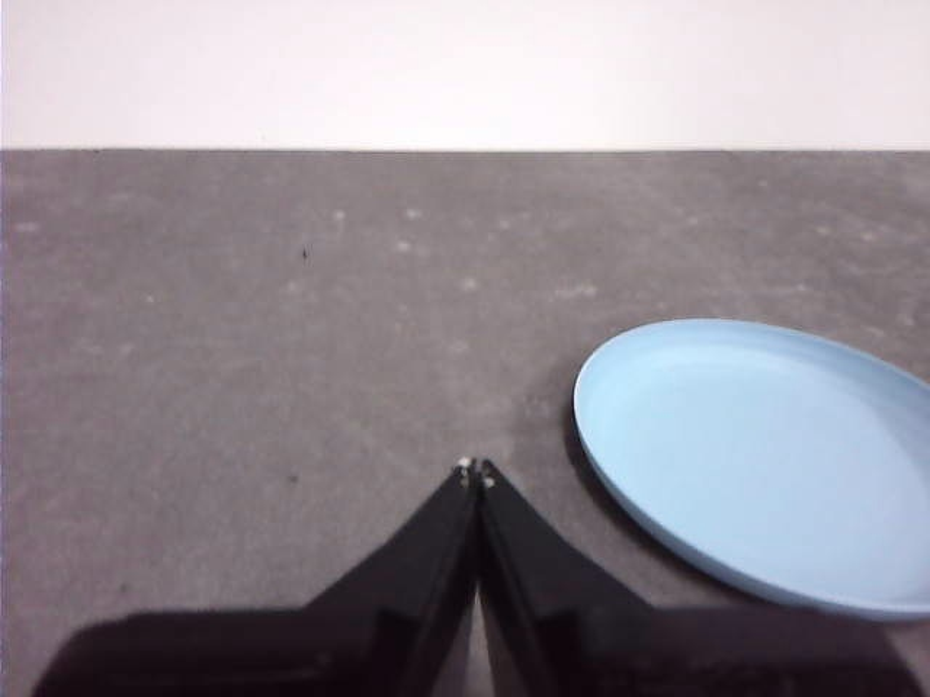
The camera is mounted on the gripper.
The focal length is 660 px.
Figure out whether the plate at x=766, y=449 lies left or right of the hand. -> Right, judging by the image.
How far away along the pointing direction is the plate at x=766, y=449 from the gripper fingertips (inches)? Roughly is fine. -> Around 7 inches to go.
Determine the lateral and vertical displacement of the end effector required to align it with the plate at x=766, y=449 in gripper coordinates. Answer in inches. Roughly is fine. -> Shift 6 inches right and 4 inches down.
